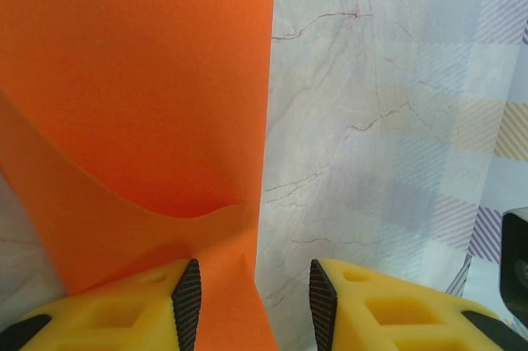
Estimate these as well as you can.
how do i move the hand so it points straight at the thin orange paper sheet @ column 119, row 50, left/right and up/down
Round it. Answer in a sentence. The end effector points straight at the thin orange paper sheet after shifting 3 cm to the left and 6 cm up.
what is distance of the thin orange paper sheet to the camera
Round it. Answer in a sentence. The thin orange paper sheet sits 7 cm from the camera.
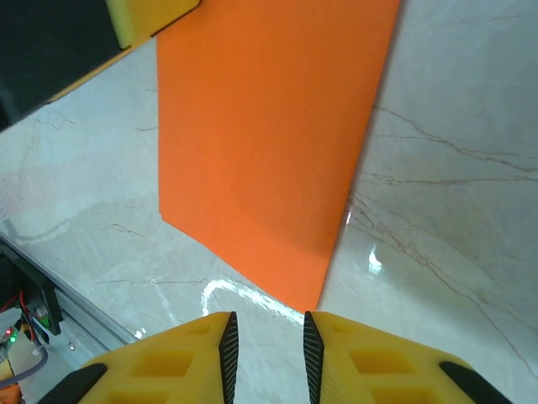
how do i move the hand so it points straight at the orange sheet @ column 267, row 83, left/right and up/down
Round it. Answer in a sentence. The end effector points straight at the orange sheet after shifting 0 cm to the left and 6 cm up.
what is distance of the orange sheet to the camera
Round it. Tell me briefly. The orange sheet sits 11 cm from the camera.
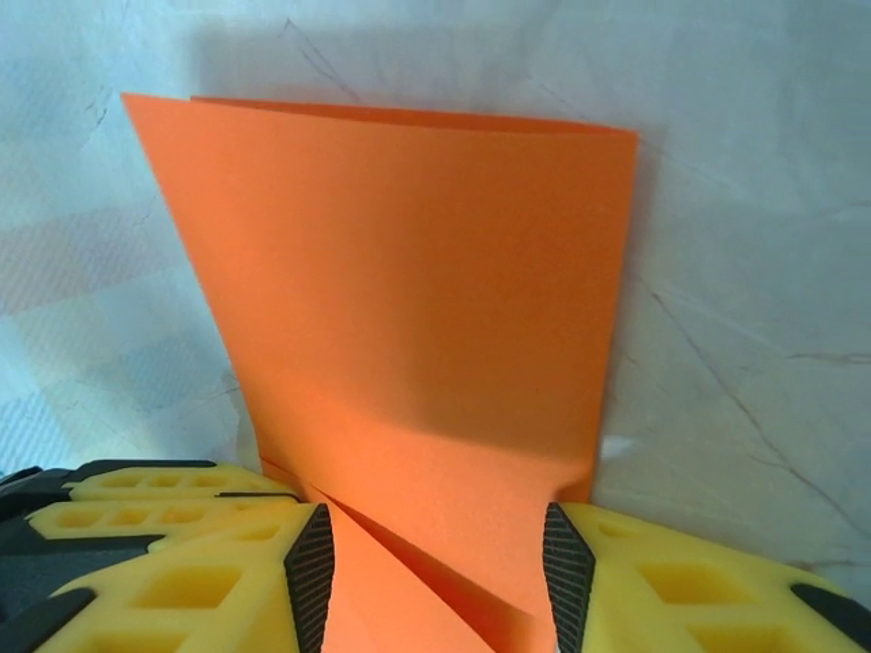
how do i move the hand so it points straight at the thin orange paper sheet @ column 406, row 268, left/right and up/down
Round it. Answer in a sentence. The end effector points straight at the thin orange paper sheet @ column 406, row 268 after shifting 1 cm to the left and 4 cm up.
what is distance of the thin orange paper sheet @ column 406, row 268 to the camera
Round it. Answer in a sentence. The thin orange paper sheet @ column 406, row 268 sits 9 cm from the camera.
